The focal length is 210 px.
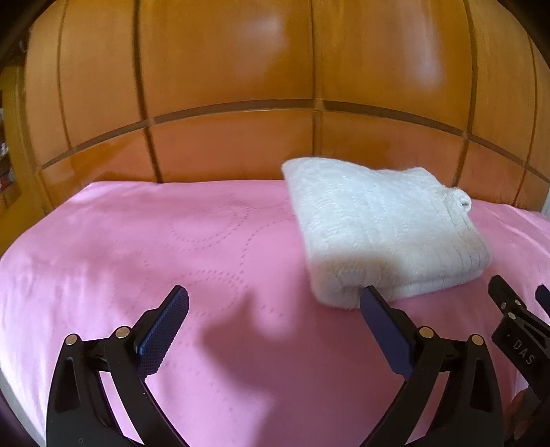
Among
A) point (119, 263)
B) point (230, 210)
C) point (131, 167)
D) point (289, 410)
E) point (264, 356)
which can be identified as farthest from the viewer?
point (131, 167)

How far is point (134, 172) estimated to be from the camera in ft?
1.462

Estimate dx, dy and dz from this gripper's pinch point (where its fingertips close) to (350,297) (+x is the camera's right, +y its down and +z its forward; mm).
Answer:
(60, 19, 25)

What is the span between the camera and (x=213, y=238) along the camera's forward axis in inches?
10.45

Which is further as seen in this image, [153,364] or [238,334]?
[238,334]

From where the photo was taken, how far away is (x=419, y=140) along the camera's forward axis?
0.360 m

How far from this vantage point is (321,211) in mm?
200

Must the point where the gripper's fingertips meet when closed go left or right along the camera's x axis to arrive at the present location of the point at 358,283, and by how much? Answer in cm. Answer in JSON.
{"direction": "right", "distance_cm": 6.3}

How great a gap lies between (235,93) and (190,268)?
330 mm

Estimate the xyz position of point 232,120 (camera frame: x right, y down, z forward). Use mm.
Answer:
(-84, -217, 377)

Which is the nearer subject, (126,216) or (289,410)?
(289,410)

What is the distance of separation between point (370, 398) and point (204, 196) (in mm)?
373

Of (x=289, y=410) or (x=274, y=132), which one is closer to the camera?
(x=289, y=410)

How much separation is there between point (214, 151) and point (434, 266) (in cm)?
42.9

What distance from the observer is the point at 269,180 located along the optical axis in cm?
41.1

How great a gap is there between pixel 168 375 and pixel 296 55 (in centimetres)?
48.5

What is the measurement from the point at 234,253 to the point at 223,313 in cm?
8.0

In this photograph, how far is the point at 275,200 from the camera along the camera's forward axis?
33.9 cm

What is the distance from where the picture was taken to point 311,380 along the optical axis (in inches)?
5.14

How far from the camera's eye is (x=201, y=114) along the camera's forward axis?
37.1 centimetres

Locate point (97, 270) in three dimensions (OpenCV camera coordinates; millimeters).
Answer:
(-243, 56, 212)

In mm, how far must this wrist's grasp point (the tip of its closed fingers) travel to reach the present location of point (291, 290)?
77

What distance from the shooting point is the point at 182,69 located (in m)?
0.312

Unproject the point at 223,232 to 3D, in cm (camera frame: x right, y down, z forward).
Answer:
(-6.8, 0.5, 27.5)

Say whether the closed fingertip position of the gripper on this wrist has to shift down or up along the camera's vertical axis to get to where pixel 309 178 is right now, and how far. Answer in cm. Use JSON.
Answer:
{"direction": "up", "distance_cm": 9.5}

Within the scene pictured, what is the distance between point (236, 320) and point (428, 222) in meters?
0.228

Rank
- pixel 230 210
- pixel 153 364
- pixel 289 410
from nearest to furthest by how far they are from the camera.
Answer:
pixel 153 364, pixel 289 410, pixel 230 210
